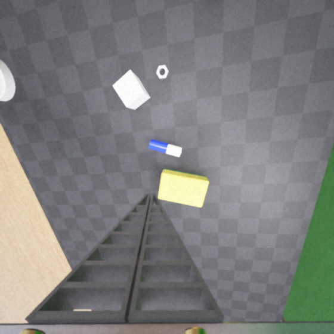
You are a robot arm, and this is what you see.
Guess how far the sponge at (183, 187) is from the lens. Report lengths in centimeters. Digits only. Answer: 28.1
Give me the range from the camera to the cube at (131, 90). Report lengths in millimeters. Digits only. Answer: 224
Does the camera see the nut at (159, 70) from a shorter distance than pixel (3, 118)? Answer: yes
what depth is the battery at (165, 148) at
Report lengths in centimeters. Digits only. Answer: 27.0
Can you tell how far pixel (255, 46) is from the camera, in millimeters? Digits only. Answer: 215
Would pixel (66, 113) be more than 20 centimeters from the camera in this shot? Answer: yes
